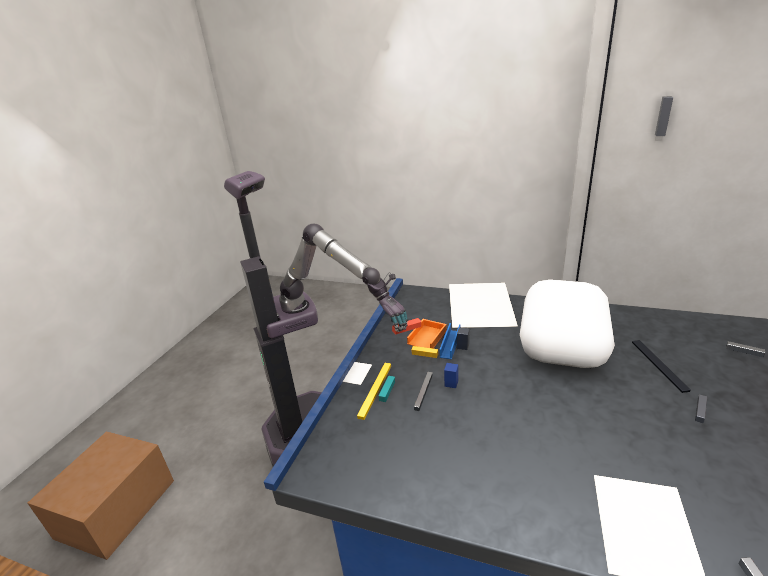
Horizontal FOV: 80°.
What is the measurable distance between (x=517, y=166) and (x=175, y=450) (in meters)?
3.14

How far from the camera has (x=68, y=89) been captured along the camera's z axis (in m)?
2.87

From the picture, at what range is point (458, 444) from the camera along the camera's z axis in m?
1.66

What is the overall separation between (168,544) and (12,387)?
54.15 inches

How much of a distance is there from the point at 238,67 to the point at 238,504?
3412 mm

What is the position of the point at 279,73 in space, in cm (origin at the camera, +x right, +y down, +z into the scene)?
(-87.3, -179.2, 383.4)

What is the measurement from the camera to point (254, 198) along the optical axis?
178.44 inches

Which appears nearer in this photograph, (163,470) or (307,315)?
(307,315)

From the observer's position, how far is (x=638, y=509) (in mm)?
1385

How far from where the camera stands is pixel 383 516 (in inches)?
56.48

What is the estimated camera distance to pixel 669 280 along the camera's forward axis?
10.602 feet

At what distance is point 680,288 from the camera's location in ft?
10.61

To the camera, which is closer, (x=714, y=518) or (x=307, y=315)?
(x=714, y=518)

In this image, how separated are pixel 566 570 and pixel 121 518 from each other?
7.137 feet

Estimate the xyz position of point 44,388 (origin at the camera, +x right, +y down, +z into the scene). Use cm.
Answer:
(-214.7, 63.6, 290.2)

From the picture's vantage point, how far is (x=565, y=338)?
186.9 cm

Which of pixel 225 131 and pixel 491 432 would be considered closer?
pixel 491 432

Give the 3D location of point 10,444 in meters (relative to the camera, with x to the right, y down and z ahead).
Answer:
(-2.232, 0.935, 2.742)

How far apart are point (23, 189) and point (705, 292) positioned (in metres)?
4.41

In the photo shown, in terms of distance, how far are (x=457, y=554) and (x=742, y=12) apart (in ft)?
9.90

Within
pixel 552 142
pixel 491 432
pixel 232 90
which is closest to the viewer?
pixel 491 432

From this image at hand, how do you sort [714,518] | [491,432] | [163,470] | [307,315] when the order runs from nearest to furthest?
[714,518] → [491,432] → [307,315] → [163,470]

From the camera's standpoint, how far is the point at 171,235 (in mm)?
3771
